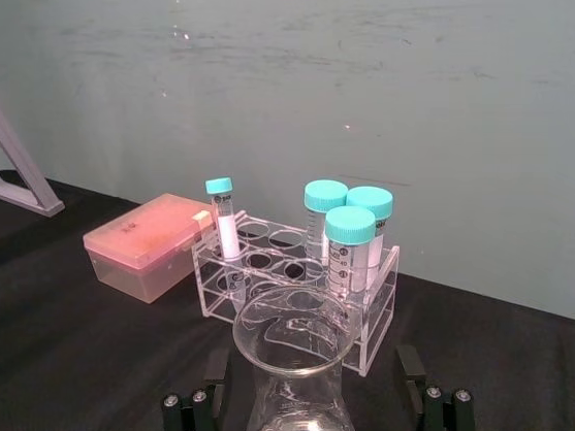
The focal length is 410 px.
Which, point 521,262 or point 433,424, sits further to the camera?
point 521,262

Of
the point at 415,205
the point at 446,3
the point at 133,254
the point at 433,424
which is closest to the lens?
the point at 433,424

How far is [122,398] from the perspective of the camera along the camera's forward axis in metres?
0.301

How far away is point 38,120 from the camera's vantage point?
110.3cm

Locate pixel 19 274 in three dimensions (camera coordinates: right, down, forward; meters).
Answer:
(-0.294, 0.065, 0.438)

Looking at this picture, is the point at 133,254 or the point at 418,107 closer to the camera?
the point at 133,254

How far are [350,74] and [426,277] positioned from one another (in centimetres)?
37.7

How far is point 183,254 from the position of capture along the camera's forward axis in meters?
0.410

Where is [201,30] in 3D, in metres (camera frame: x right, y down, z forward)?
(-0.154, -0.334, 0.726)

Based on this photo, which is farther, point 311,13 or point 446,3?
point 311,13

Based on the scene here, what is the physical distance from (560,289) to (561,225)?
0.111 meters

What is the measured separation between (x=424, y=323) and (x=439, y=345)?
25mm

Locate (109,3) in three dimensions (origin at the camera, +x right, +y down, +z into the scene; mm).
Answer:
(-354, -424, 799)

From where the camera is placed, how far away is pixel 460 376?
308 mm

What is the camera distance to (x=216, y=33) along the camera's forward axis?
0.714 m

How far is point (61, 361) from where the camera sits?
0.332m

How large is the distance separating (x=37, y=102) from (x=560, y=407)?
123.8 centimetres

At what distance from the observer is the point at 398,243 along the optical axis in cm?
72.6

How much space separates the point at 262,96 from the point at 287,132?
0.078 meters

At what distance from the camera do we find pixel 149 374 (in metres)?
0.318

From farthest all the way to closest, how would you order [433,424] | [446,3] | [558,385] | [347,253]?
[446,3]
[558,385]
[347,253]
[433,424]

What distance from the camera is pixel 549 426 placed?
10.83 inches

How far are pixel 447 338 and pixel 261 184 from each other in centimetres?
54.0
